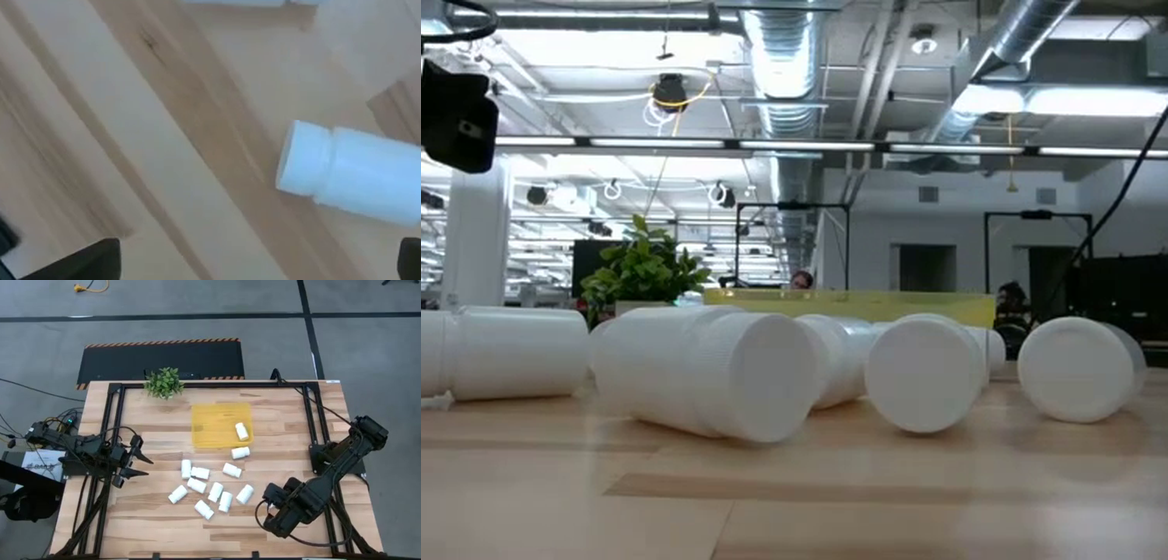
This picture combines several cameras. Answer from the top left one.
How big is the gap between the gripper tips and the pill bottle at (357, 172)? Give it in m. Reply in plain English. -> It's 0.090 m.
